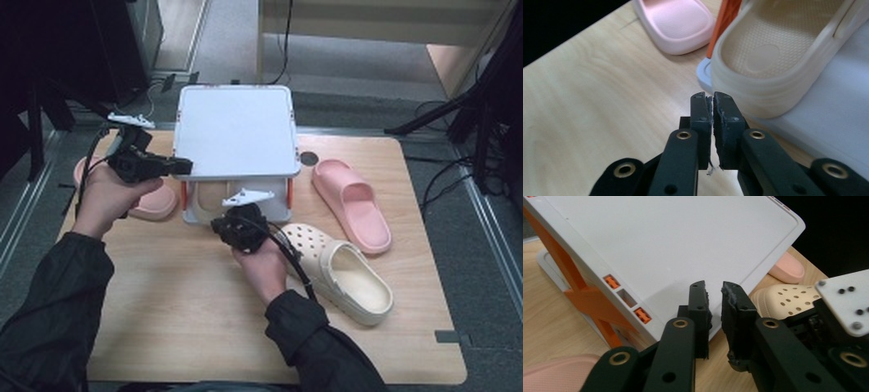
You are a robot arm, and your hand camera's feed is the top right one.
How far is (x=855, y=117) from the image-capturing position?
0.481ft

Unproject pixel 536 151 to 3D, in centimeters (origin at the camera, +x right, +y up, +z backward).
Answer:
(-18.2, -6.1, -20.1)

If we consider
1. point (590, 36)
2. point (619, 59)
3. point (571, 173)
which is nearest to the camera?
point (571, 173)

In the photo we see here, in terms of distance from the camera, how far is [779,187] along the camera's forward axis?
0.047m

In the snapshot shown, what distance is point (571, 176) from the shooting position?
17.6 centimetres

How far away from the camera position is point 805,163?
144 mm

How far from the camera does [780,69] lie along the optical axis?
0.476 feet

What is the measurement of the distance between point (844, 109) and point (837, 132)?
0.077 ft

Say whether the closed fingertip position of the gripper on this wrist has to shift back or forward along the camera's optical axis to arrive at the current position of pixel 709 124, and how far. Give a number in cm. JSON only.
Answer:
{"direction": "back", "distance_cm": 3.6}

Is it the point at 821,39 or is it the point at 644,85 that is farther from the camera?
the point at 644,85

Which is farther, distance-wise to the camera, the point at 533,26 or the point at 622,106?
the point at 533,26

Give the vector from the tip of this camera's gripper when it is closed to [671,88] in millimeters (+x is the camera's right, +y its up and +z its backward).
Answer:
(-37, 18, -102)

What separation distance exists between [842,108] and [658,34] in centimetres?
21.7

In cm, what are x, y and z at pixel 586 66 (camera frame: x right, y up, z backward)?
(-16.7, 4.8, -27.1)

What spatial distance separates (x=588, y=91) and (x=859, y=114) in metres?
0.298

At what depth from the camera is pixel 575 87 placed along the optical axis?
24.9 cm

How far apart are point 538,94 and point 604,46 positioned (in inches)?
4.67

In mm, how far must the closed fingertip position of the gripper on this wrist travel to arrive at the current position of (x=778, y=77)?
52

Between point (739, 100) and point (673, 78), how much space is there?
106 mm

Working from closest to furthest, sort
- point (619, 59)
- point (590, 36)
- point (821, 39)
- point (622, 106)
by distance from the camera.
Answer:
point (821, 39) < point (622, 106) < point (619, 59) < point (590, 36)

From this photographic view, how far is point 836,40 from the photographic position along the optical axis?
140 millimetres

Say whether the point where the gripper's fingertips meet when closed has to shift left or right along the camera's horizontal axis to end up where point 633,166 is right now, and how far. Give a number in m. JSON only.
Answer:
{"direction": "left", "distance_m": 0.028}

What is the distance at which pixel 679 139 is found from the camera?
0.220 feet

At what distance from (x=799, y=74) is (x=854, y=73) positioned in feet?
0.308

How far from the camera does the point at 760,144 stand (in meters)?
0.065

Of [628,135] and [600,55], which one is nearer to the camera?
[628,135]

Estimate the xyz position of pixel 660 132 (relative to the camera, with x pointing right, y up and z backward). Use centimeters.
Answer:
(-3.7, -3.6, -18.5)
